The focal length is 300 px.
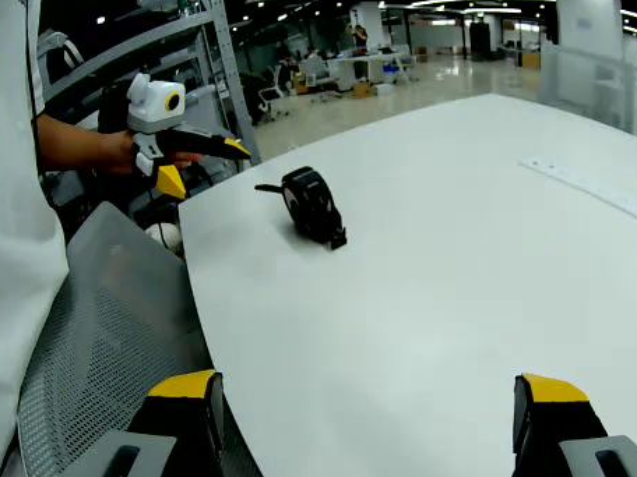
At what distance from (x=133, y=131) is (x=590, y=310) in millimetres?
575

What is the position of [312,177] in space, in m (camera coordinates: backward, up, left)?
(-0.376, 0.078, 0.009)

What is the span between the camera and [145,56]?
3.199ft

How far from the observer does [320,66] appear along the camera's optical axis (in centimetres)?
478.7

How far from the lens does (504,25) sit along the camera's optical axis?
3905 mm

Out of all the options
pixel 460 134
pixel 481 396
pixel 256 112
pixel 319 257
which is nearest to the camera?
pixel 481 396

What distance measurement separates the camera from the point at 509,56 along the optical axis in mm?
4136

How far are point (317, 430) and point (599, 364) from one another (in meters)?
0.24

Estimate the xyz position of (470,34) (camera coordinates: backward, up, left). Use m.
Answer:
(-4.361, 4.209, -2.889)

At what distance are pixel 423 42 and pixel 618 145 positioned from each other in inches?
233.87

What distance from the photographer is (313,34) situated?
5060 mm

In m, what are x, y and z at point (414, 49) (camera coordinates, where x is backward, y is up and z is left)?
(-4.836, 3.826, -1.773)

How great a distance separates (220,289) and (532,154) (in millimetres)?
573

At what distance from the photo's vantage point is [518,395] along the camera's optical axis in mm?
84

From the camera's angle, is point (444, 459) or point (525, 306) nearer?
point (444, 459)

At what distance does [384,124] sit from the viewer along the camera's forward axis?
730 millimetres

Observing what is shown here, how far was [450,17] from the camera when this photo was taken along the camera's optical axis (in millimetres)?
4392

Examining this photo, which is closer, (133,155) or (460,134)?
(133,155)

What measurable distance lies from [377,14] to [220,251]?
6291 millimetres

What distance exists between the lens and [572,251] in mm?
244

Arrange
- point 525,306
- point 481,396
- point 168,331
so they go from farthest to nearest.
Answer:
point 168,331 → point 525,306 → point 481,396

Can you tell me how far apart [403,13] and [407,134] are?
19.886ft
